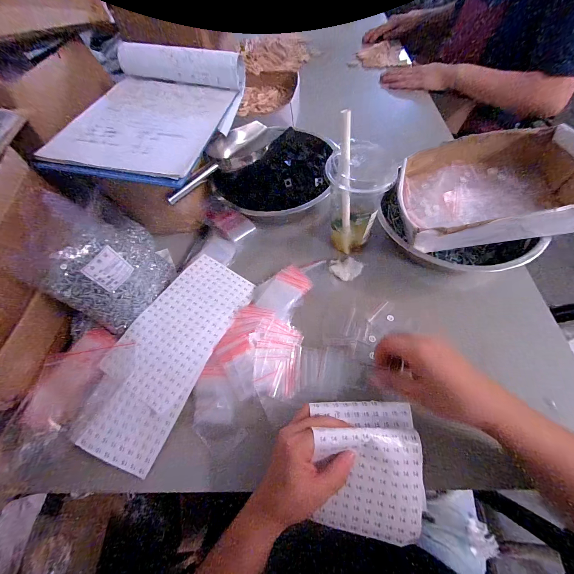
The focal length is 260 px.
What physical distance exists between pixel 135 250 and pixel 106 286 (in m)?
0.067

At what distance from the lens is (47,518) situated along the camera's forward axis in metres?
0.351

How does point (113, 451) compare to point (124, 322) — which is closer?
point (113, 451)

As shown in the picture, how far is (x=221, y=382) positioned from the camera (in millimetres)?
364

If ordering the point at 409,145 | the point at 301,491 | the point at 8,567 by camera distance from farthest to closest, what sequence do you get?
the point at 409,145 → the point at 8,567 → the point at 301,491

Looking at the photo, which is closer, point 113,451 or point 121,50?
point 113,451

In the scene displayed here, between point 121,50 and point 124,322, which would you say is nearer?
point 124,322

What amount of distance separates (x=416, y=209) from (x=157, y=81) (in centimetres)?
50.5

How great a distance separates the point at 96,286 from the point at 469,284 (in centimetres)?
54.6

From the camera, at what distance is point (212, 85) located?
473 millimetres

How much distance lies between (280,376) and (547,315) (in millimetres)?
405

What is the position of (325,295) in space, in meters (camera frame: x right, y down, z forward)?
(0.064, 0.013, 0.431)

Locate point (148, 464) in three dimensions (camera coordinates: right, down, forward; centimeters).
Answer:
(-17.5, 22.4, 33.1)

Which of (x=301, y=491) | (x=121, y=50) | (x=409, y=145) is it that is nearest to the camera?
(x=301, y=491)

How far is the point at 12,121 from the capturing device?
333mm

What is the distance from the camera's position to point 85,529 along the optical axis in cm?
36.7

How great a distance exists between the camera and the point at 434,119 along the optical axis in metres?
0.652

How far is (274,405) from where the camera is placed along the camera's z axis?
14.04 inches

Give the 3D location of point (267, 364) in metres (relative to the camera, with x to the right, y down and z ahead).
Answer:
(-0.028, 0.112, 0.376)

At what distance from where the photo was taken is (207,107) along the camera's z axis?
0.448m

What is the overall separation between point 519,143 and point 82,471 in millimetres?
829

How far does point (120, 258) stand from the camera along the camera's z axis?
351 millimetres

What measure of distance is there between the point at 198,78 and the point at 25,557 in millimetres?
745
